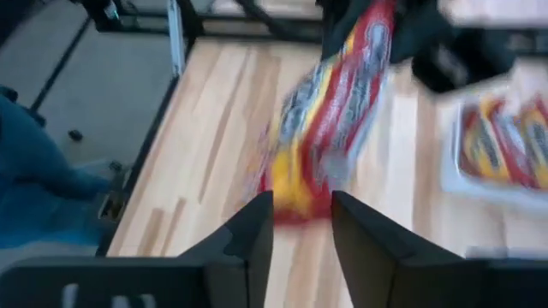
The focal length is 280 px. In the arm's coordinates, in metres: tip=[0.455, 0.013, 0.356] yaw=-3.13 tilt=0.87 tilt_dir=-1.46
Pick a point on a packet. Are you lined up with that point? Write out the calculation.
Packet: pixel (318, 129)
Spot straight below the gripper: (306, 215)
Error right in the image ≈ 0.008 m
Error up in the image ≈ 0.037 m
Image right, in the arm's axes = (cos(yaw), sin(yaw)) = (cos(-3.13), sin(-3.13)) = (-1.000, -0.012)
Image up, in the arm's axes = (-sin(yaw), cos(yaw)) = (0.012, -1.000)
Move = error right × image right + error up × image up = 0.008 × (-1.000, -0.012) + 0.037 × (0.012, -1.000) = (-0.008, -0.037) m
New position = tip + move = (0.455, 0.013) + (-0.008, -0.037) = (0.447, -0.024) m
Distance to move = √((-0.008)² + (-0.037)²) = 0.038 m
Lined up (within 0.02 m)? 0.038 ≥ 0.02, so no
